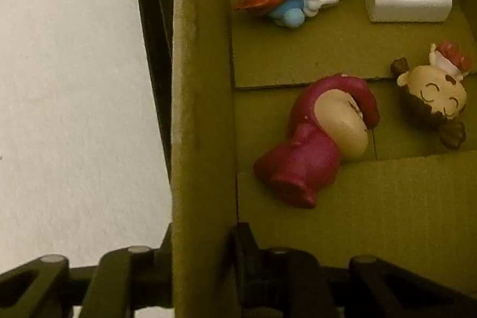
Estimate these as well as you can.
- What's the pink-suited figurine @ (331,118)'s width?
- 3.1 cm.
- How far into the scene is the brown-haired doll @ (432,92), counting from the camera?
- 16.2 cm.
